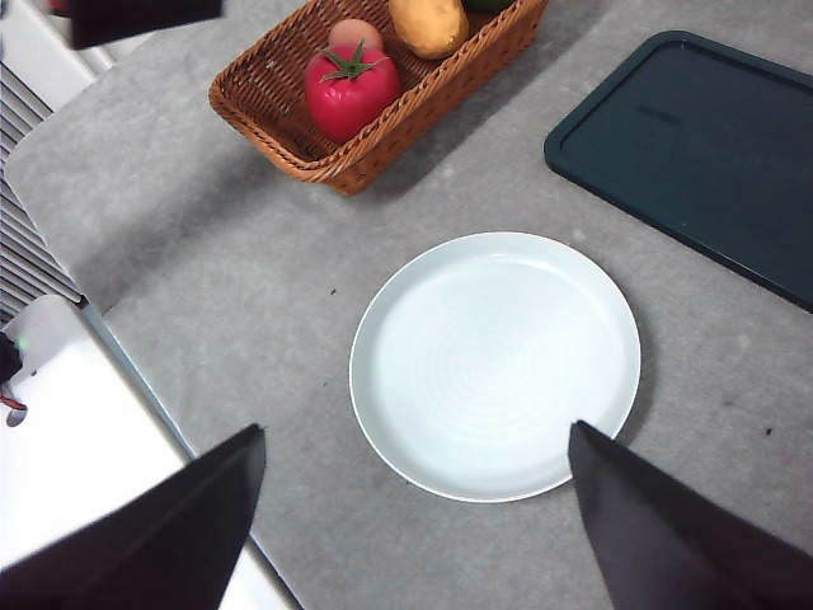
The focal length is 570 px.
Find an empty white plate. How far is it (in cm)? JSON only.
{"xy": [496, 362], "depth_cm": 37.5}
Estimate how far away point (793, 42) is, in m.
0.434
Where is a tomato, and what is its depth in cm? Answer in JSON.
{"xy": [352, 89], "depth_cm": 46.8}
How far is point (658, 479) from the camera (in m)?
0.094
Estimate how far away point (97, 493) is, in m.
0.416
